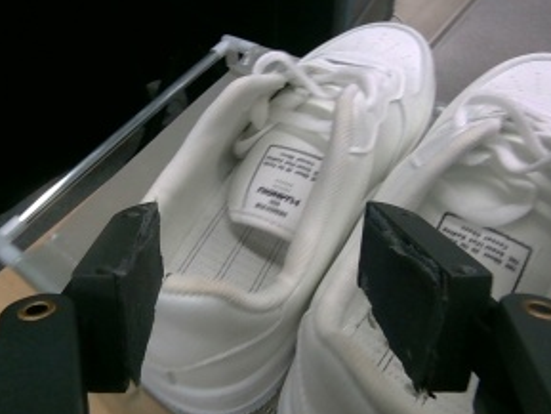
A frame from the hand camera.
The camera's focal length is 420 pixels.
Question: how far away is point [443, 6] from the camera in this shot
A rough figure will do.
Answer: Its depth is about 191 centimeters.

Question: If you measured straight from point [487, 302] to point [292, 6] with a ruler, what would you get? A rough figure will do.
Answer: Just about 140 centimeters.

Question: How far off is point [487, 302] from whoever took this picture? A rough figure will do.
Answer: Point [487, 302] sits about 7 centimeters away.

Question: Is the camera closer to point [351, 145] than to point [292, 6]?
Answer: Yep

